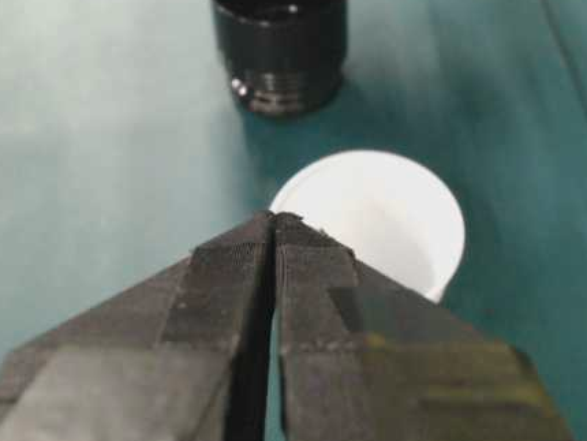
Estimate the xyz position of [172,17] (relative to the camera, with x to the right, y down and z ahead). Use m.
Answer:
(-0.074, -0.125, 0.530)

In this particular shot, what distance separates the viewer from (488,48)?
1.575 ft

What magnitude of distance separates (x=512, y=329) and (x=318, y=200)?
0.102 metres

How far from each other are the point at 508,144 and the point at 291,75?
117 mm

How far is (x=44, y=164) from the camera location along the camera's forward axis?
1.528 ft

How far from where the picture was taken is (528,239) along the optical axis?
39.9 cm

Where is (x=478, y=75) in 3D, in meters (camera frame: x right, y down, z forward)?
(0.101, -0.080, 0.468)

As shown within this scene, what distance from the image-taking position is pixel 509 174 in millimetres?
424

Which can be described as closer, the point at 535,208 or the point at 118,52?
the point at 535,208

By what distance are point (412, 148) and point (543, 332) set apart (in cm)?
12.2

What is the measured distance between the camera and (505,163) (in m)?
0.428

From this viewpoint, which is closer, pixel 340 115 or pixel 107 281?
pixel 107 281

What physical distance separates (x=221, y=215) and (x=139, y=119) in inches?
3.45

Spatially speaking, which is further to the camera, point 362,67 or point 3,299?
point 362,67

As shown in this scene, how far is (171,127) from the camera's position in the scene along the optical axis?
47.1 cm

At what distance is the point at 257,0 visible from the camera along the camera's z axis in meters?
0.448

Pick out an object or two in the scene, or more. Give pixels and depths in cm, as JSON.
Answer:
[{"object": "cup holder", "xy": [280, 25], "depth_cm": 38.3}, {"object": "paper cup", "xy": [387, 215], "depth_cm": 36.5}]

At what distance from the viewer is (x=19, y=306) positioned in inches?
16.16
